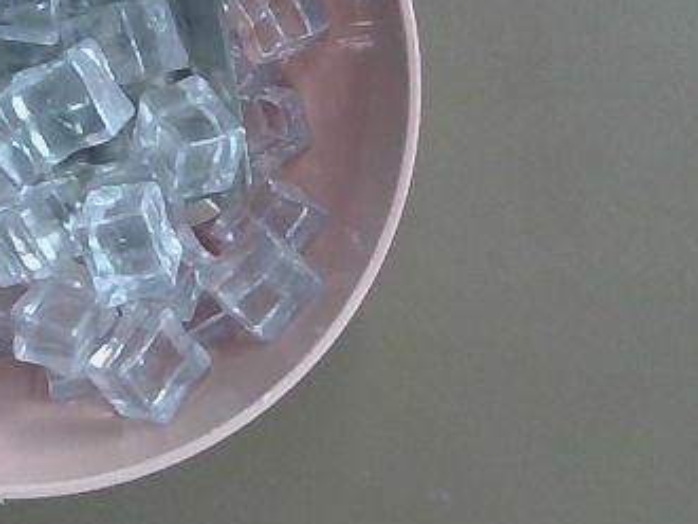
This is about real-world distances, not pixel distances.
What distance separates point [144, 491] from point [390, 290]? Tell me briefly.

My estimate is 4.4 inches.

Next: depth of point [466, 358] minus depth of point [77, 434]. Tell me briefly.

Roughly 4.1 inches farther from the camera.

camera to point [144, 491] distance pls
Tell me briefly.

Close to 13.5 inches.

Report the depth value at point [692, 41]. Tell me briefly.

15.0 inches from the camera.

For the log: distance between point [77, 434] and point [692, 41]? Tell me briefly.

I get 10.5 inches.

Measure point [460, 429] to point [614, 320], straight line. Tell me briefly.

~2.9 inches

